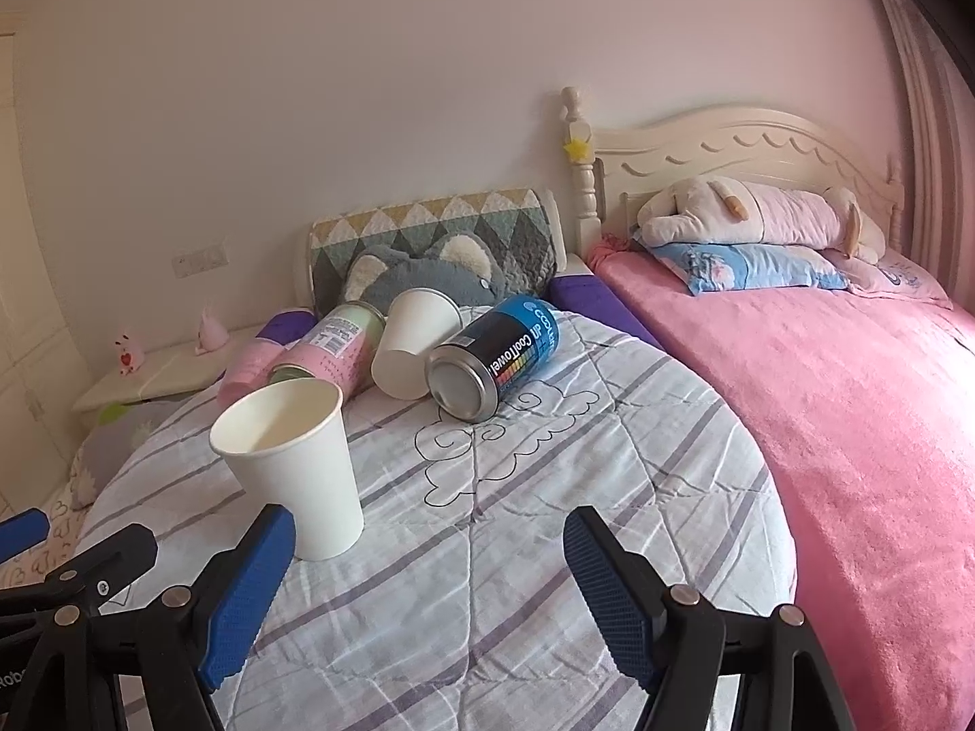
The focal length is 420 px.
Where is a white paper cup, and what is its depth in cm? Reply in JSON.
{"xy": [421, 318], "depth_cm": 35.2}
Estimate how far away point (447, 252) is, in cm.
96.0
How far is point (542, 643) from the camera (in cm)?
15.6
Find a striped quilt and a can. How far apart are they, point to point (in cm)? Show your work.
Striped quilt: pixel (433, 672), depth ≈ 15.5 cm
Can: pixel (470, 370), depth ≈ 28.3 cm
Offset in the image plane ≈ 14.1 cm
Depth offset = 28.3 − 15.5 = 12.8 cm
Total distance = √(offset in the image plane² + depth offset²) = √(14.1² + 12.8²) = 19.0 cm
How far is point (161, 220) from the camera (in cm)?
120.9
